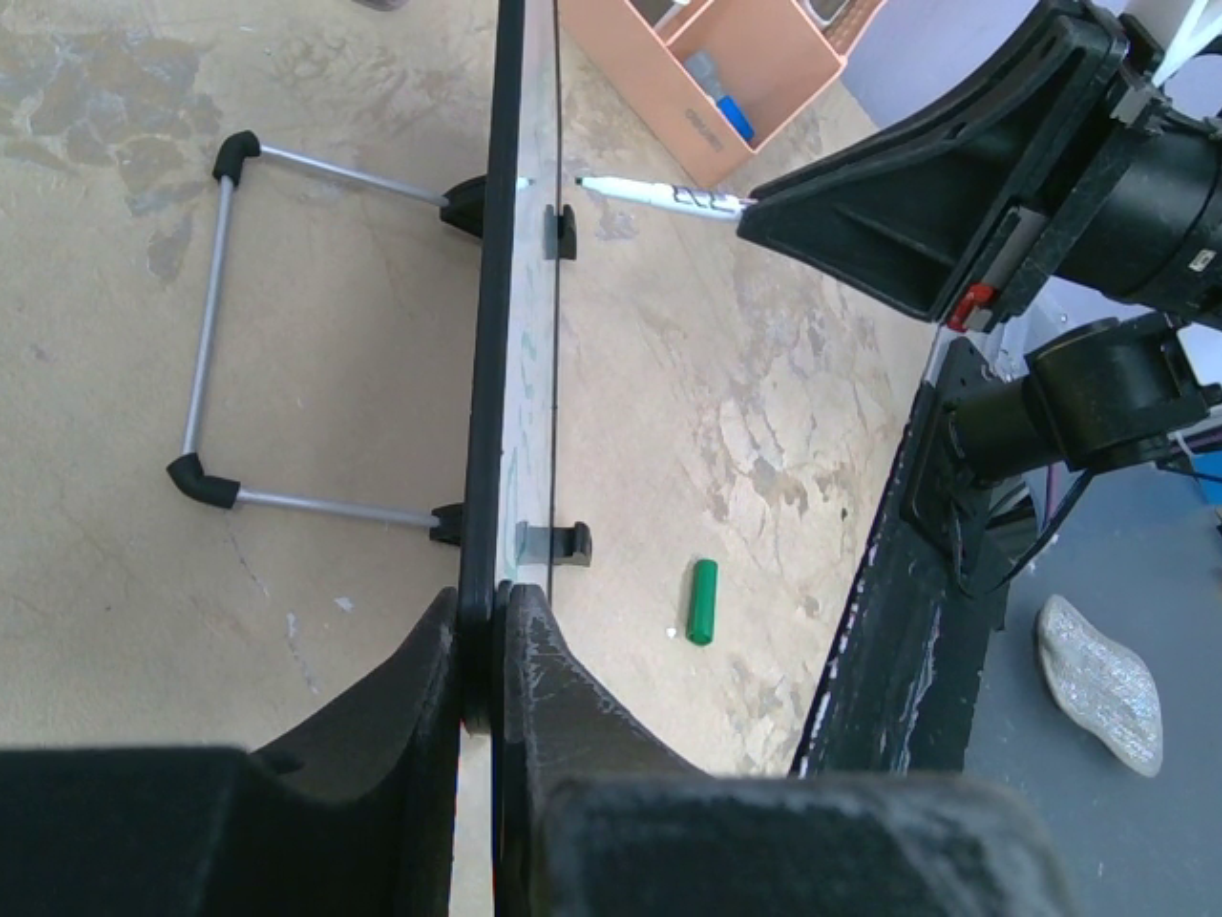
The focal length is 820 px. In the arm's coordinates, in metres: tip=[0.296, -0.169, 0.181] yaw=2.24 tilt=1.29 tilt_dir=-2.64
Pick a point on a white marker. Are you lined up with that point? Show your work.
White marker: at (680, 199)
Spot straight below the gripper: (261, 706)
Offset right in the picture ≈ 0.113 m
Offset up in the picture ≈ 0.193 m
Picture right, in the arm's axes = (cos(yaw), sin(yaw)) = (cos(2.24), sin(2.24)) = (-0.620, 0.784)
Picture up, in the arm's axes = (-sin(yaw), cos(yaw)) = (-0.784, -0.620)
Move = offset right × picture right + offset up × picture up = 0.113 × (-0.620, 0.784) + 0.193 × (-0.784, -0.620) = (-0.221, -0.031) m
New position = tip + move = (0.296, -0.169) + (-0.221, -0.031) = (0.075, -0.200) m
Length of the move = √((-0.221)² + (-0.031)²) = 0.223 m
Lined up (within 0.02 m)? 0.223 ≥ 0.02, so no
